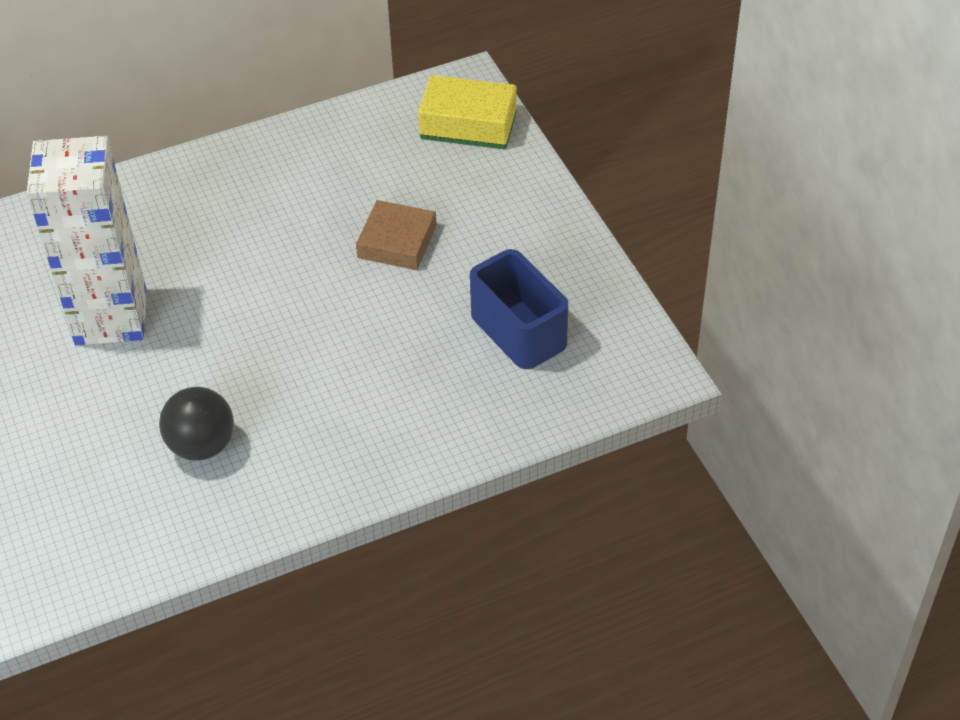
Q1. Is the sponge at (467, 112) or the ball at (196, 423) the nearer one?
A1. The ball

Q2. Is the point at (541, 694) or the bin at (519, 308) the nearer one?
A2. The bin at (519, 308)

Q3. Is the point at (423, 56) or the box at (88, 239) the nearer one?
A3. The box at (88, 239)

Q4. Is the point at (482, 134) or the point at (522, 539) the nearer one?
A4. The point at (482, 134)

